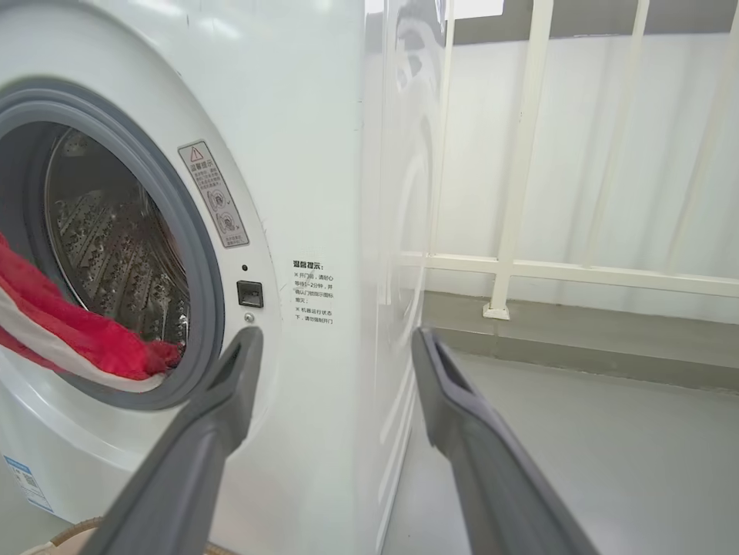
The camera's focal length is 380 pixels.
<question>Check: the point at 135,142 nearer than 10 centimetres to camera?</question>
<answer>no</answer>
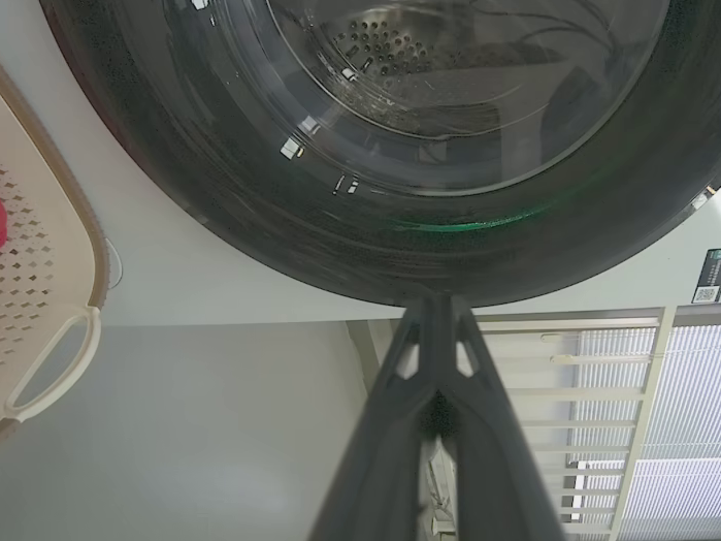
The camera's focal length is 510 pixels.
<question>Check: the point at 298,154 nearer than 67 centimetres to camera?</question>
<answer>yes</answer>
